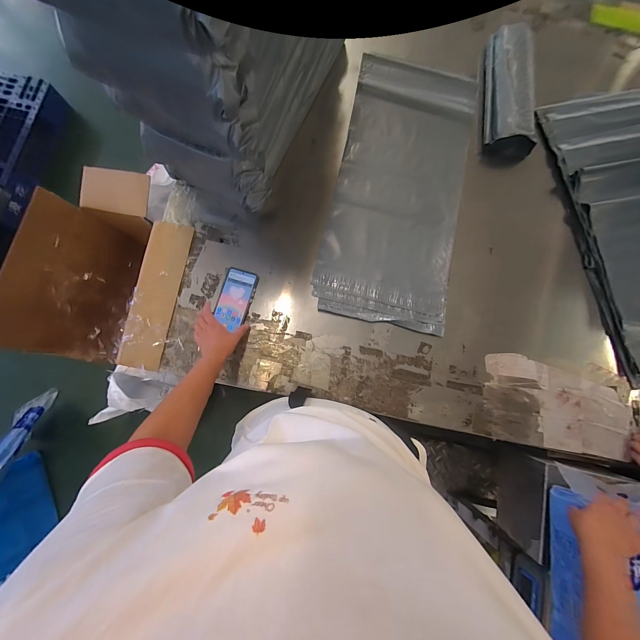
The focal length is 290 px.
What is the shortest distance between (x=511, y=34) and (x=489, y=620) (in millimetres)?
1282

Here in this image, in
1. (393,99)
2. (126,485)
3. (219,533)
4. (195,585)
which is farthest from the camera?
(393,99)

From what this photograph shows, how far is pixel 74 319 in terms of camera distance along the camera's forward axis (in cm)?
83.4

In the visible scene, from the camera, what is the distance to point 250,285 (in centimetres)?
72.1

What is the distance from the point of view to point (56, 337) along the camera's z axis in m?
0.798

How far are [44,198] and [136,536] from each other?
85.1 centimetres

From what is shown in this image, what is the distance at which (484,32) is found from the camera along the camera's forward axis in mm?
868

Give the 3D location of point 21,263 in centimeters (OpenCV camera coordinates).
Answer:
(-69.3, -13.2, 67.4)

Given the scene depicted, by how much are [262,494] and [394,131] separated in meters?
0.917

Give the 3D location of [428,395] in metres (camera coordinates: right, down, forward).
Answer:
(0.268, 0.187, 0.716)

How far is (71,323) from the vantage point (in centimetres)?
82.8

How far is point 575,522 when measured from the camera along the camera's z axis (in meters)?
0.501

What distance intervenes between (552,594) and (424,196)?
3.023 feet

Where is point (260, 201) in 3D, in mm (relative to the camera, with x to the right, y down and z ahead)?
(-146, -289, 708)

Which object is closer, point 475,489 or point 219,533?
point 219,533

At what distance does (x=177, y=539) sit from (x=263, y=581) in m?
0.063

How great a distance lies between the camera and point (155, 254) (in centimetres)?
72.9

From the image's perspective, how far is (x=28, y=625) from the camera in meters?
0.145

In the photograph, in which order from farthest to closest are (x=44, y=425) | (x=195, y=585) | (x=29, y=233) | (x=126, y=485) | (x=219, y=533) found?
1. (x=44, y=425)
2. (x=29, y=233)
3. (x=126, y=485)
4. (x=219, y=533)
5. (x=195, y=585)

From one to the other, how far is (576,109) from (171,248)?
1.170 meters

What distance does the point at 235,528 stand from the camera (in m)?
0.197

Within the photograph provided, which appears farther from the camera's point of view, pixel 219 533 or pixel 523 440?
pixel 523 440

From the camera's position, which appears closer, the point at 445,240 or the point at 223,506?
the point at 223,506
